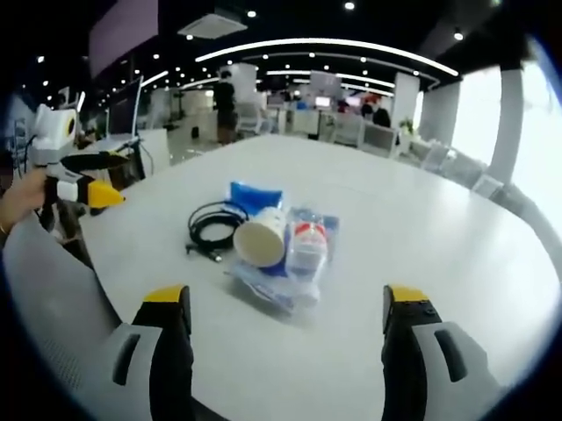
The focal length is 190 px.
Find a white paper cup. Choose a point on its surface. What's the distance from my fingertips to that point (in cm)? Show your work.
Where the fingertips would meet: at (300, 282), depth: about 12.8 cm
White paper cup: at (260, 239), depth: about 24.0 cm
Forward = object depth - fingertip depth = 24.0 - 12.8 = 11.2 cm
Right of the fingertips: about -4.3 cm
Down from the fingertips: about -1.3 cm
Straight-line distance = sqrt(forward^2 + right^2 + down^2) = sqrt(11.2^2 + (-4.3)^2 + (-1.3)^2) = 12.1 cm
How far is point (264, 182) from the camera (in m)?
0.52
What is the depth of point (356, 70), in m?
4.35
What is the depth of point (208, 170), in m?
0.58
